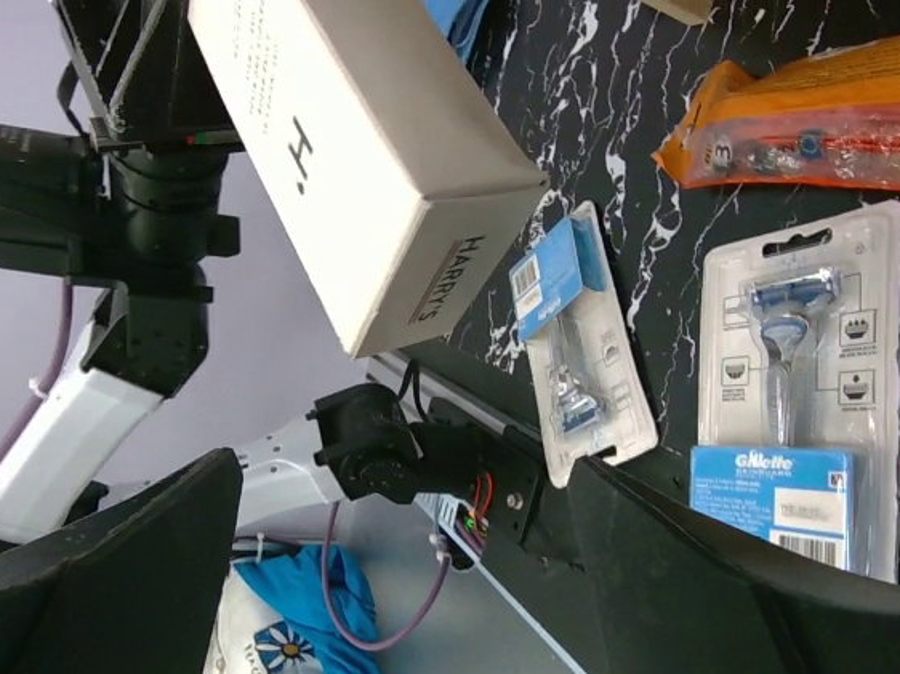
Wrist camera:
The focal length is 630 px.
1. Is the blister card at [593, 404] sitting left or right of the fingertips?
right
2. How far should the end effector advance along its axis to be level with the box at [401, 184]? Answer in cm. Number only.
2.4
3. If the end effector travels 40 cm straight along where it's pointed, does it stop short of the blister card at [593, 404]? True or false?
False.
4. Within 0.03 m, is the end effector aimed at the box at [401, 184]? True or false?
False.
